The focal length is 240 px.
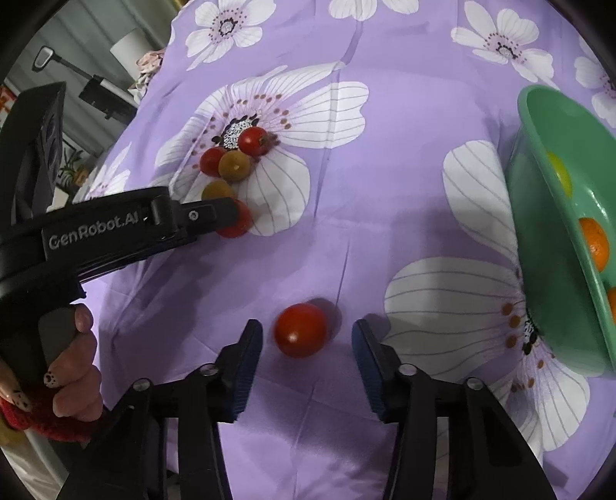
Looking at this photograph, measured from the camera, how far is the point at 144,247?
71mm

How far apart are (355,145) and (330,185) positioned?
0.040m

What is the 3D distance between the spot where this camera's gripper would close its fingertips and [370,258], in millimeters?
54

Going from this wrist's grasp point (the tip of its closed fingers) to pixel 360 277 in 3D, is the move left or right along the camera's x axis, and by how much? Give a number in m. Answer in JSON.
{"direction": "right", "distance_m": 0.029}

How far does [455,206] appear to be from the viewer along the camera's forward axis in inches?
4.40

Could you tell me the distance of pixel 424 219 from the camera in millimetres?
124

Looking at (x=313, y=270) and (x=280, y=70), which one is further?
(x=280, y=70)

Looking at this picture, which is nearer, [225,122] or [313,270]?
[313,270]

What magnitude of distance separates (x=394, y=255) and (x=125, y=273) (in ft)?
0.687

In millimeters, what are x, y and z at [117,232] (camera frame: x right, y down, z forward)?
(-63, -11, 60)

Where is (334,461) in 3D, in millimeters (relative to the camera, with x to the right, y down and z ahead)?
(12, 88, 78)

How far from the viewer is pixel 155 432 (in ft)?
0.161

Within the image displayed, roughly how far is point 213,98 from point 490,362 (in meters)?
0.328

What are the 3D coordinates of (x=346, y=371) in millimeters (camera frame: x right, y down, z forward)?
(19, 53, 108)

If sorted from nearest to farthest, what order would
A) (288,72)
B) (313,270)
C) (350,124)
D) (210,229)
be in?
(210,229) < (313,270) < (350,124) < (288,72)

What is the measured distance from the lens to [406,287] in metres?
0.122

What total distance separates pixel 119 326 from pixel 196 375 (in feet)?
0.450

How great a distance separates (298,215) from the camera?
159 mm

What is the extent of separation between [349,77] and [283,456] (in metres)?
0.277

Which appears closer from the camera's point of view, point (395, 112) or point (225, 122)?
point (395, 112)

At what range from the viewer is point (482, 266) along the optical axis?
0.310 ft

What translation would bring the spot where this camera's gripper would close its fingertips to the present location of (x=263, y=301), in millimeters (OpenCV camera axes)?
(-28, -14, 13)

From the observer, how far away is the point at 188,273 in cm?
16.2

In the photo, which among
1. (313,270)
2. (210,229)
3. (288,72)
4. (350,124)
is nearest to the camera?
(210,229)

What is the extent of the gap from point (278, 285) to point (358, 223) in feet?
0.204

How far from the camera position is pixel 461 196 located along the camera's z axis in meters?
0.111

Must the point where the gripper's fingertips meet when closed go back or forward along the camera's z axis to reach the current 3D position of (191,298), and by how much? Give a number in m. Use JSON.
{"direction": "forward", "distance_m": 0.024}
